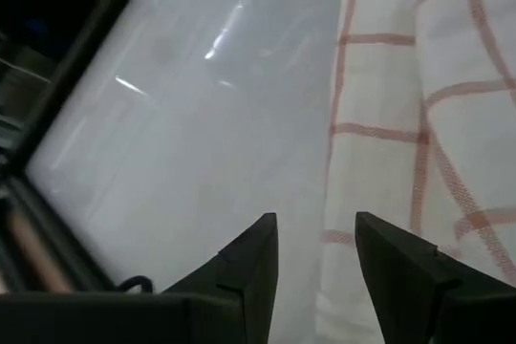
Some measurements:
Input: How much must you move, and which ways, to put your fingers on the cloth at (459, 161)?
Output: 8.4 cm right, 0.5 cm up and 6.5 cm forward, gripper frame.
